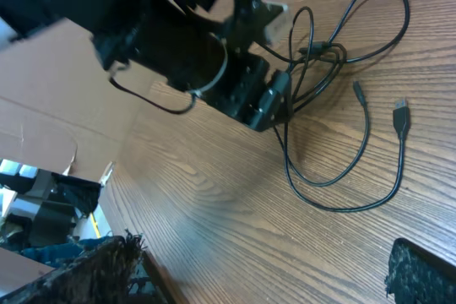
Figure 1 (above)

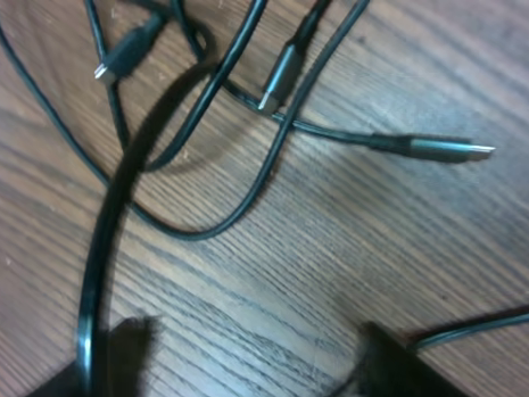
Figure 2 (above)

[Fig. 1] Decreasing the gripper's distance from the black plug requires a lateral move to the right.
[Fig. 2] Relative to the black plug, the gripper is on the right.
